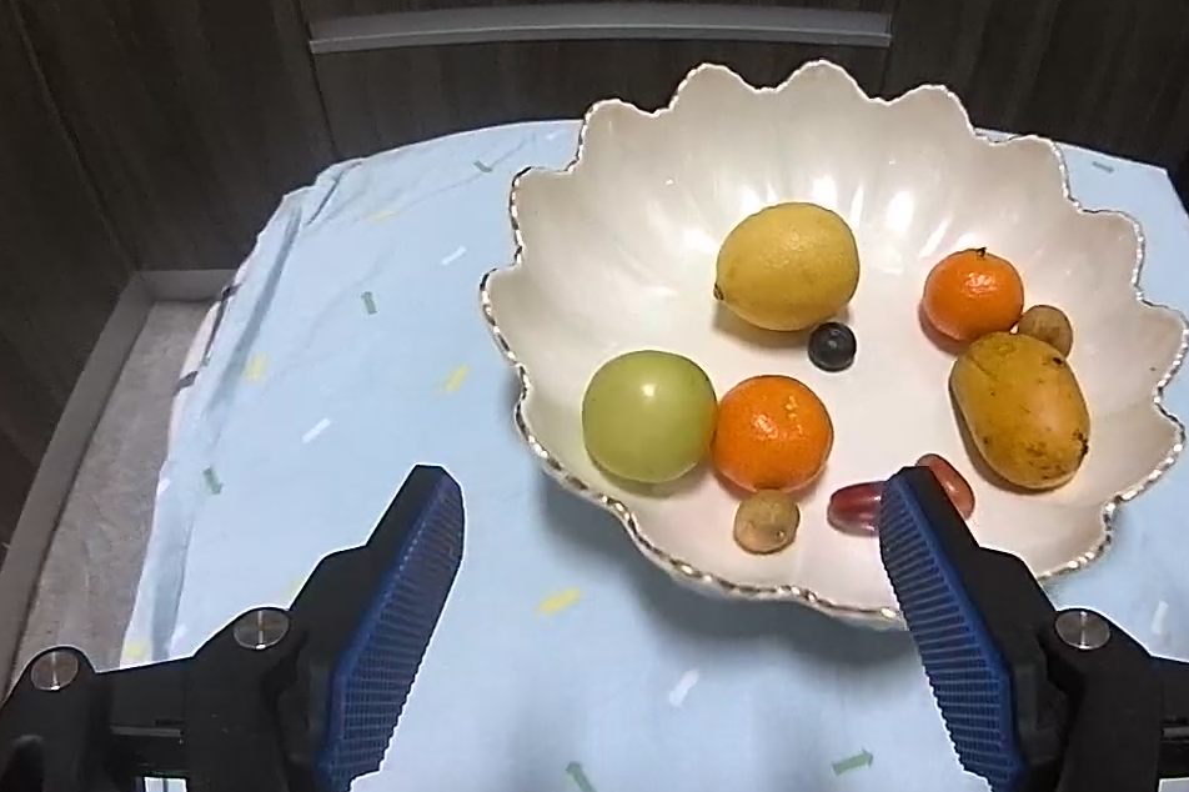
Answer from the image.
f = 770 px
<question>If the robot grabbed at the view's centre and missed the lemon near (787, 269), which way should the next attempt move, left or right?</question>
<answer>right</answer>
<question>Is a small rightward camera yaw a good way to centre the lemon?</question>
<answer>yes</answer>
